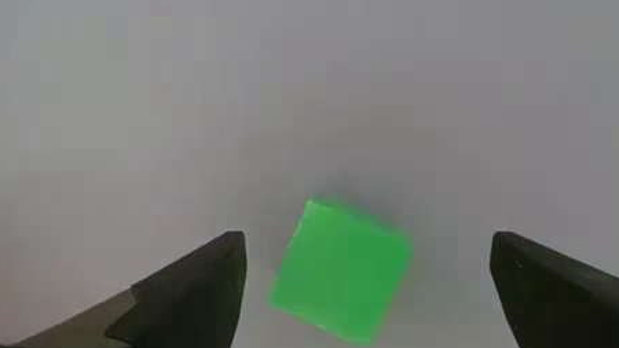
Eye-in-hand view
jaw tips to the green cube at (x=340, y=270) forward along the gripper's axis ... 0.007 m
